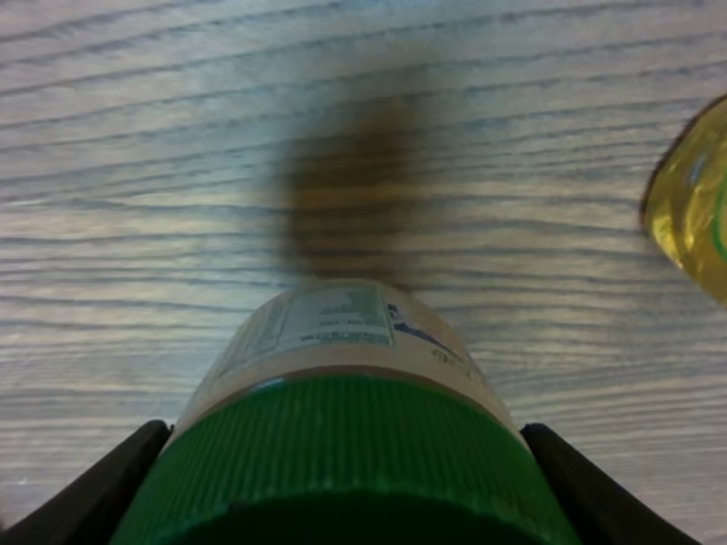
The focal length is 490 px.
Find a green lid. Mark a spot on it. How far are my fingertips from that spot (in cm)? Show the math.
Where the fingertips would meet: pixel (359, 450), depth ≈ 9.5 cm
Green lid: pixel (359, 459), depth ≈ 6.0 cm
Forward = object depth − fingertip depth = 6.0 − 9.5 = -3.5 cm
Right of the fingertips ≈ 0.0 cm
Down from the fingertips ≈ -1.2 cm
Total distance = √(forward² + right² + down²) = √((-3.5)² + 0.0² + (-1.2)²) = 3.7 cm
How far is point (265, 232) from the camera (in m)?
0.158
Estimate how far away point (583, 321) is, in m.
0.172
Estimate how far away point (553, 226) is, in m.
0.158
